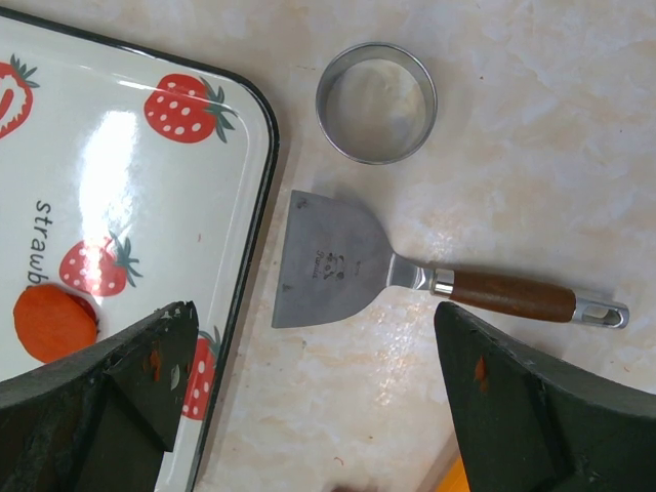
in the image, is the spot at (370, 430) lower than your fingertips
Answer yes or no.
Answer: Yes.
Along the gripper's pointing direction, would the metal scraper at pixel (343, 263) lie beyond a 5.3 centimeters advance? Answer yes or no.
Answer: yes
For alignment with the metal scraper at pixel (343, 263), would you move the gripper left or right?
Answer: For the metal scraper at pixel (343, 263), it's right.
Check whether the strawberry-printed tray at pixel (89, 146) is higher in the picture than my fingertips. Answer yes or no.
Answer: Yes.
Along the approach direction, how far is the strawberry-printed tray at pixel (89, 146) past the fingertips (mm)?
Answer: About 179 millimeters.
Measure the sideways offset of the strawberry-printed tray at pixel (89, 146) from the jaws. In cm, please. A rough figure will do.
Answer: Something like 16 centimeters left.
